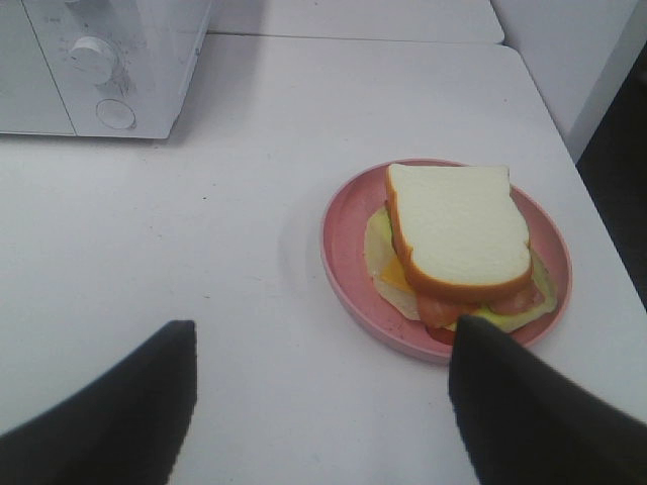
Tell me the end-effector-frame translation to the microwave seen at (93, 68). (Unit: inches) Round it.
left: 7, up: 2, forward: 14
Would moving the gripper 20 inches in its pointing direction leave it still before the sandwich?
no
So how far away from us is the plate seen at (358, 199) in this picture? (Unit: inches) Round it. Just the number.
19
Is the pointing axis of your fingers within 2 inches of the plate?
no
